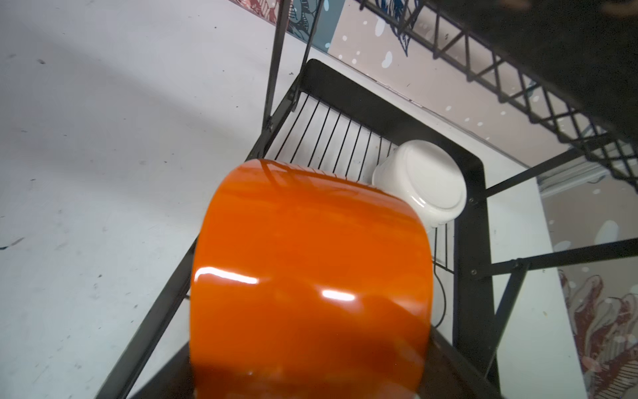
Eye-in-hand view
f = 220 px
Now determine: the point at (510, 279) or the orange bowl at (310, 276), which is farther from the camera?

the point at (510, 279)

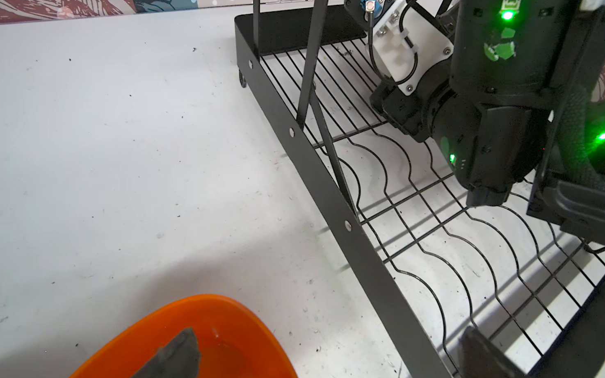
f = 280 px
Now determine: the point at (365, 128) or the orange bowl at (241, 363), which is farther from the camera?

the point at (365, 128)

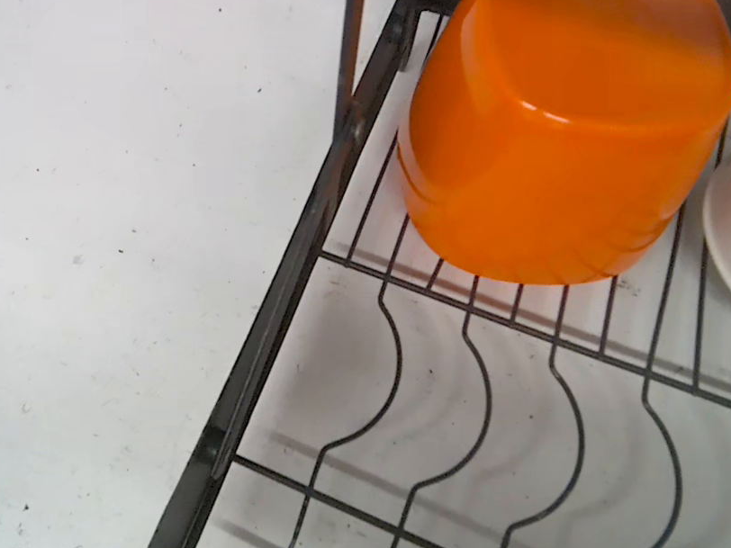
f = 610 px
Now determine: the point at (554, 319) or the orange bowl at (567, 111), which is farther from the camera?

the point at (554, 319)

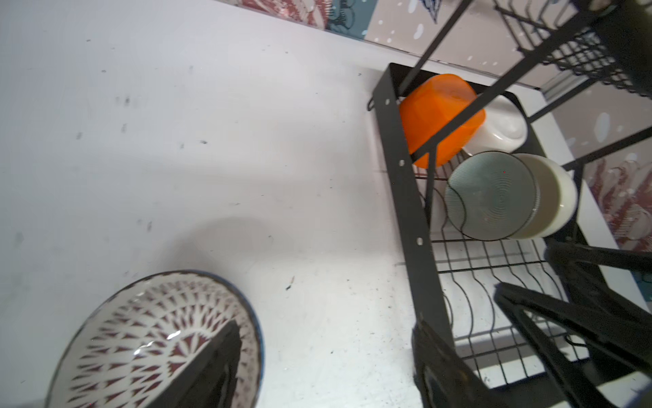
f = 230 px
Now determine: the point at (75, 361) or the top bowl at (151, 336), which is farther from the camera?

the top bowl at (151, 336)

